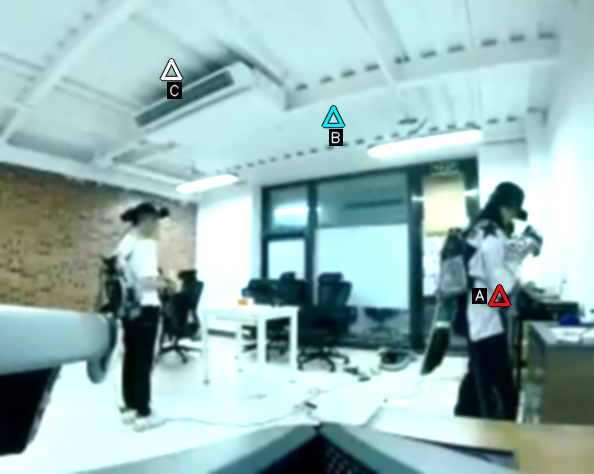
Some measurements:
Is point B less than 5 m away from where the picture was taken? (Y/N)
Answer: Y
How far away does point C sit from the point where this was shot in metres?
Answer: It's 2.78 m away.
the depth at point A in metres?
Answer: Looks like 1.47 m.
